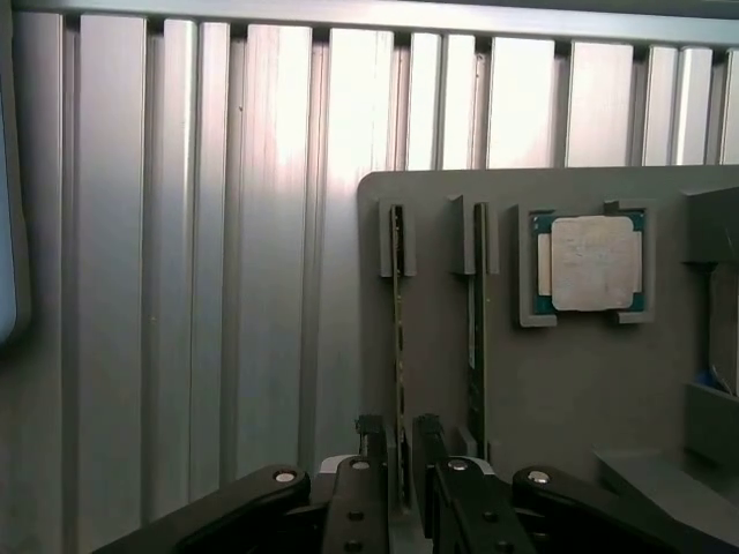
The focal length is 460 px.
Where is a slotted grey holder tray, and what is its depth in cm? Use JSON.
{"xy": [543, 392], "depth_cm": 22.3}
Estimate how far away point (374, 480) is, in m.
0.098
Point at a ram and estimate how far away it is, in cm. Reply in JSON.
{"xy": [400, 334], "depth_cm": 20.8}
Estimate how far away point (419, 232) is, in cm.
21.9
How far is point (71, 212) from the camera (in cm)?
22.2
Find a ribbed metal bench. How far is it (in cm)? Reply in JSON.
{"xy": [231, 290], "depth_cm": 22.6}
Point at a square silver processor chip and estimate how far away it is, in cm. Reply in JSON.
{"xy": [592, 263], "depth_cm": 20.7}
